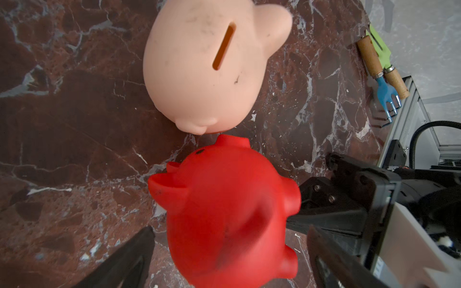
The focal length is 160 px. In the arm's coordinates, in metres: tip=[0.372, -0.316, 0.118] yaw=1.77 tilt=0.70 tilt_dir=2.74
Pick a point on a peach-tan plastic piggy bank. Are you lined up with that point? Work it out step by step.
Peach-tan plastic piggy bank: at (213, 41)
Where the gripper would land, going straight down: (229, 234)
Offset right in the picture: about -0.012 m
Offset up in the picture: about 0.108 m
Picture right, in the arm's axes = (cos(yaw), sin(yaw)) = (cos(1.77), sin(1.77)) = (-0.198, 0.980)
Picture up, in the arm's axes = (-sin(yaw), cos(yaw)) = (-0.980, -0.198)
Move = offset right * picture right + offset up * picture up = -0.012 * (-0.198, 0.980) + 0.108 * (-0.980, -0.198) = (-0.103, -0.033) m
Goal = tip + move = (0.372, -0.316) + (-0.103, -0.033) = (0.269, -0.349) m
Length of the move = sqrt((-0.103)^2 + (-0.033)^2) = 0.108 m
Lined up (within 0.02 m)? 0.108 >= 0.02, so no
